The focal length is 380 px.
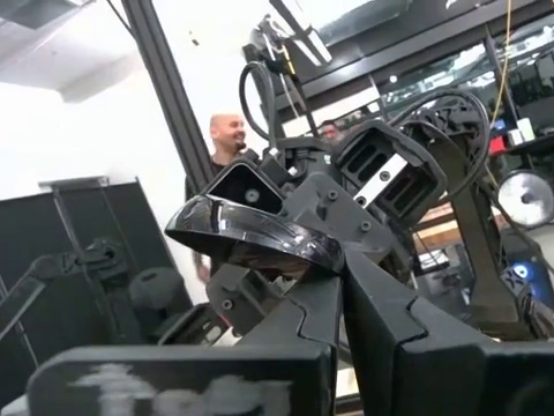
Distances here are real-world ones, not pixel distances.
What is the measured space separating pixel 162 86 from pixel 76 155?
394.9 cm

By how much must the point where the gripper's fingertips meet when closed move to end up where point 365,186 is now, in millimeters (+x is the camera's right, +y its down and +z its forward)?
(29, -30, 99)

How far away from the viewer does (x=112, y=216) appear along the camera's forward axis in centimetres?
336.0

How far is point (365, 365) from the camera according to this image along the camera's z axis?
79 millimetres

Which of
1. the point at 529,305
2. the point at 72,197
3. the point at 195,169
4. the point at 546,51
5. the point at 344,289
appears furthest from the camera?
the point at 546,51

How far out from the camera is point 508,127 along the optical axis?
130.65 inches

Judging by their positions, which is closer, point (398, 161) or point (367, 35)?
point (398, 161)

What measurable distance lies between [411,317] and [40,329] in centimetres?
292.5

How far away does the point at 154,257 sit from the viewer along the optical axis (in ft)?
11.880

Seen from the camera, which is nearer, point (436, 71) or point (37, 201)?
point (37, 201)

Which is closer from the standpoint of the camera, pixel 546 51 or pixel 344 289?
pixel 344 289

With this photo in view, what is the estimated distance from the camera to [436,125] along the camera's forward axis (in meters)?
0.427

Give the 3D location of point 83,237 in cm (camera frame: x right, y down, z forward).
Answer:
(-146.8, 22.5, 300.7)

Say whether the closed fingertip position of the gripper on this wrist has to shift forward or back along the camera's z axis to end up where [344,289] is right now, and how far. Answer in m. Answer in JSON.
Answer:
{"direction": "back", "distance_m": 0.017}

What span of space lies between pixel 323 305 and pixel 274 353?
0.038 metres

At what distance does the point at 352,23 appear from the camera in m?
3.991

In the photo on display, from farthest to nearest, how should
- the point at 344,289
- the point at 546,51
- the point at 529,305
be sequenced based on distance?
the point at 546,51 → the point at 529,305 → the point at 344,289

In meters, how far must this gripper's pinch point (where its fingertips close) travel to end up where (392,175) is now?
0.114

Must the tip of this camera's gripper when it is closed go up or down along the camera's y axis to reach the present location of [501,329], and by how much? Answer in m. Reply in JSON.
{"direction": "down", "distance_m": 0.144}

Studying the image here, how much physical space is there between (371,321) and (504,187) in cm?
382.3

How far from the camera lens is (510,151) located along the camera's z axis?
332.5 centimetres

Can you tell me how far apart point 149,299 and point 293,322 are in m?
2.930

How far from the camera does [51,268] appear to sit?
62.2cm

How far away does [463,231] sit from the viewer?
484mm

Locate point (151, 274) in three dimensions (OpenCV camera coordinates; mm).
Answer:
(-998, 534, 3125)

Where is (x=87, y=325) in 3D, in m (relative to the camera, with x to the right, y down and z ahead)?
(-1.321, 0.822, 2.752)

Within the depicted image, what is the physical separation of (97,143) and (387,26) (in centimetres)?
332.1
